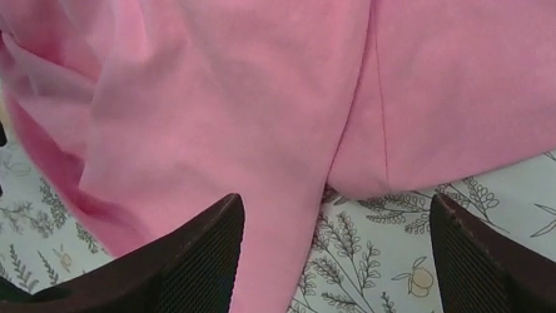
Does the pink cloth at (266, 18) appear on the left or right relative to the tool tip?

left

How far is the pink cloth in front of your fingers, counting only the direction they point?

3.1 inches

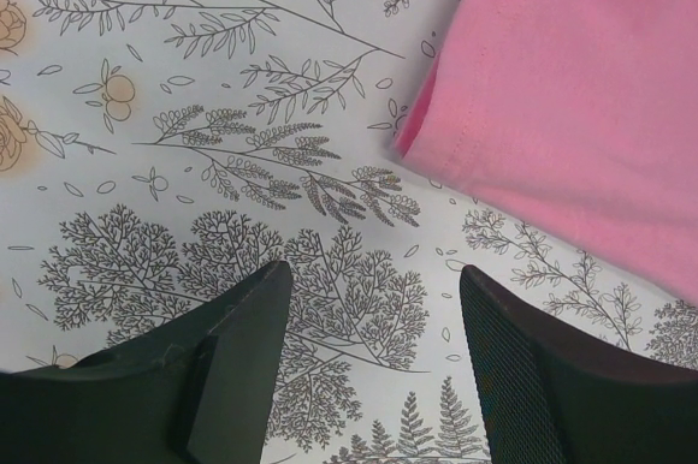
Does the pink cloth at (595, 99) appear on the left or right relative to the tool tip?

right

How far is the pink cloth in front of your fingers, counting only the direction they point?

3.0 inches

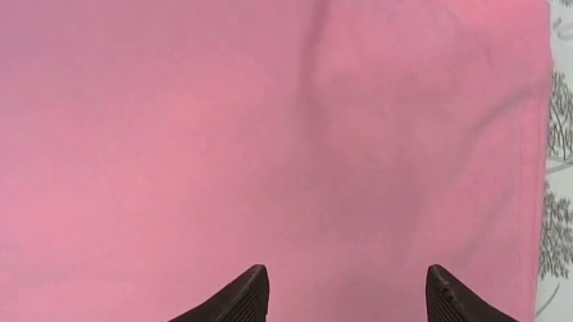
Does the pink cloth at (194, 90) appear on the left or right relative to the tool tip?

left

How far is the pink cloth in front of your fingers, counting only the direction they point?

3.9 inches

